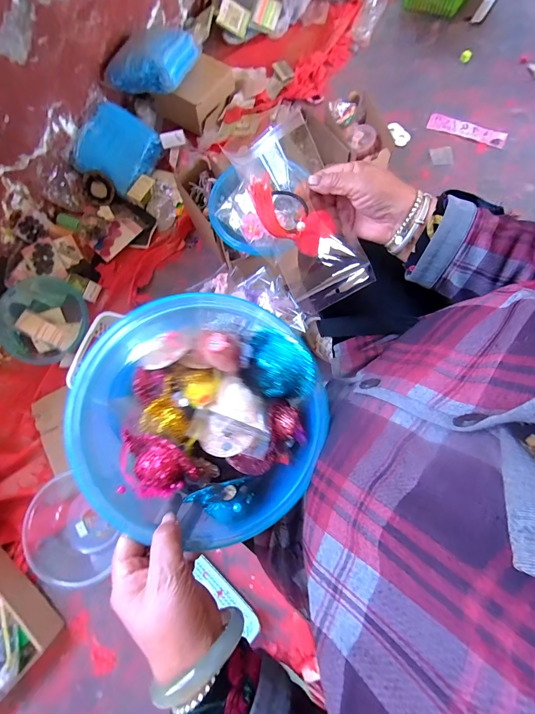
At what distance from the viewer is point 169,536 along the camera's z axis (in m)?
0.249

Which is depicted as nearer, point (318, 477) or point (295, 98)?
point (318, 477)

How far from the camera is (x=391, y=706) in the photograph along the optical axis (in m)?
0.141

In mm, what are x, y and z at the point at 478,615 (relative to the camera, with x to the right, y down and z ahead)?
(83, 102, 124)

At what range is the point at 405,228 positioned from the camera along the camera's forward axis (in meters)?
0.332

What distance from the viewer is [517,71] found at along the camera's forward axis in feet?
3.457

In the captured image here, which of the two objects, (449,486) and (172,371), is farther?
(172,371)

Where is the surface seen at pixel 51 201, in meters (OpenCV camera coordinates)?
(-0.629, -0.452, 0.911)

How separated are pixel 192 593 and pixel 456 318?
0.294 meters

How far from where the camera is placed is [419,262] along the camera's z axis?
1.148ft

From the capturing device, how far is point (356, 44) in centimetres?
110.6

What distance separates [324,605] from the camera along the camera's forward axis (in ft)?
0.612

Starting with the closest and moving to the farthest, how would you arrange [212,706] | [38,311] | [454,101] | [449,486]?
[449,486] → [212,706] → [38,311] → [454,101]

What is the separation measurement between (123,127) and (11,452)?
953mm

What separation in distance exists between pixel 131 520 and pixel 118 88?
1192mm

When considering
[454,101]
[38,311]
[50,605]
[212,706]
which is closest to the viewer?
[212,706]

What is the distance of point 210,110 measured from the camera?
1.002 metres

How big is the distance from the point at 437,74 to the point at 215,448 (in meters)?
1.439

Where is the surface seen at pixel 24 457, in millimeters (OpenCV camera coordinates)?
(-611, 252, 786)

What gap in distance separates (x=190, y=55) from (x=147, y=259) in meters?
0.602

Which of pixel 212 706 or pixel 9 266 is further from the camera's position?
pixel 9 266

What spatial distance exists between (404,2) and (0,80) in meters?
1.401

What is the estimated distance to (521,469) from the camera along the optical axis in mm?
134
